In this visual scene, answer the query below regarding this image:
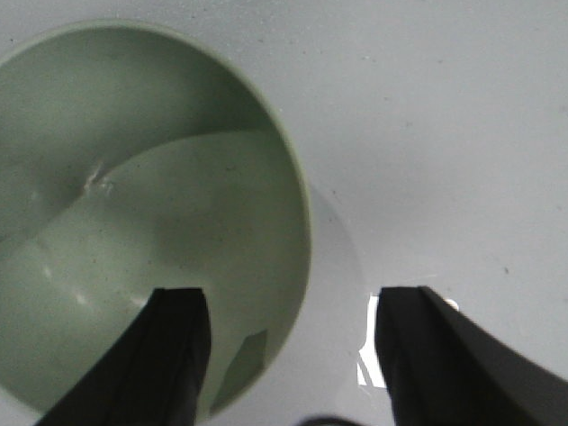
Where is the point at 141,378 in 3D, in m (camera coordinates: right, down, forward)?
(-0.025, 0.029, 0.080)

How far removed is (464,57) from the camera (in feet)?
0.633

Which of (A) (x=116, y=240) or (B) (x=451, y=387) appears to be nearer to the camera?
(B) (x=451, y=387)

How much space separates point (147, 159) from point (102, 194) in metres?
0.026

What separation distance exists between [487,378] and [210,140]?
5.94 inches

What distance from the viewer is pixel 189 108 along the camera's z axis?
0.192 metres

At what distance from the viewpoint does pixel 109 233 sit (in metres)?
0.202

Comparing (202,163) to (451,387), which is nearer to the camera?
(451,387)

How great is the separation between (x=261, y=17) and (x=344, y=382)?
0.555 feet

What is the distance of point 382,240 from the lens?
200 mm

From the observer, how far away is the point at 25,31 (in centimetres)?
20.5

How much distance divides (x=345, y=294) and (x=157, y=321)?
0.120 m

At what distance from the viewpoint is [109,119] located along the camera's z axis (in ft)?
0.614

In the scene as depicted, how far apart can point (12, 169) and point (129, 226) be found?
0.168 ft

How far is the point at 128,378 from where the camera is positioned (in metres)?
0.080

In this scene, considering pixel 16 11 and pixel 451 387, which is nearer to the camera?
pixel 451 387

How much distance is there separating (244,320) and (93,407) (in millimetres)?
129

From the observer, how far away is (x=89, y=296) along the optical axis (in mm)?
200

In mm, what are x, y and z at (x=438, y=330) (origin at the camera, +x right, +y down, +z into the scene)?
(32, 24, 94)

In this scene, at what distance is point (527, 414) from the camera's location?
0.066 metres

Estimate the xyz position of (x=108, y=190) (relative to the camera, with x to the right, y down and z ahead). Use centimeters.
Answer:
(-8.0, -1.0, 20.1)
